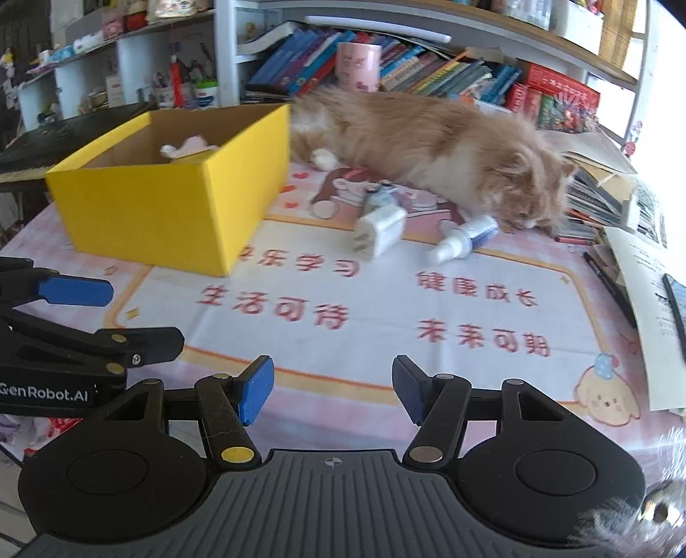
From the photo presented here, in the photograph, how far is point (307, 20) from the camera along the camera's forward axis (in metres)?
0.502

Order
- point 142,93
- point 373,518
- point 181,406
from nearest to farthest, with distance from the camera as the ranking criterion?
point 373,518
point 181,406
point 142,93

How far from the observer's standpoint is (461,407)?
0.238ft

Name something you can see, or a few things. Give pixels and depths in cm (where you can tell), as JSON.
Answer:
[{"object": "yellow cardboard box", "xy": [172, 206], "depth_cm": 24.1}, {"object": "keyboard", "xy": [43, 146]}, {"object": "mat", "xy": [365, 301], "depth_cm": 28.2}, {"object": "white spray bottle", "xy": [465, 238], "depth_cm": 31.2}, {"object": "white plug adapter", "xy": [380, 230], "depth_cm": 29.5}, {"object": "orange-and-white cat", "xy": [429, 150], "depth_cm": 43.6}]

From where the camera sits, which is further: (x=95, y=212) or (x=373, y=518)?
(x=95, y=212)

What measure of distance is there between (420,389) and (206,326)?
0.684 ft

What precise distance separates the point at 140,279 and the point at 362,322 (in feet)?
0.738

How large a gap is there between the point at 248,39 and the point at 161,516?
90.9 cm

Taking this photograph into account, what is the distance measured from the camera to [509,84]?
52.1 centimetres

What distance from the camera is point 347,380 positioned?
226mm

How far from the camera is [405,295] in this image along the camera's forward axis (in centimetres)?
29.0

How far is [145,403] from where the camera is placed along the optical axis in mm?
74

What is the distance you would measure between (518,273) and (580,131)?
0.491 metres

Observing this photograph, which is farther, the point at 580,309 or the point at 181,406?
the point at 580,309

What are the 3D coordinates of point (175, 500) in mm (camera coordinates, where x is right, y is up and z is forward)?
(-27, -37, 41)

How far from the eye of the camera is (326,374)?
0.228m

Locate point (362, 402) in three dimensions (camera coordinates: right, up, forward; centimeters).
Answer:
(2.2, -8.2, 21.3)

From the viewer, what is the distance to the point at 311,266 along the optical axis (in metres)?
0.311
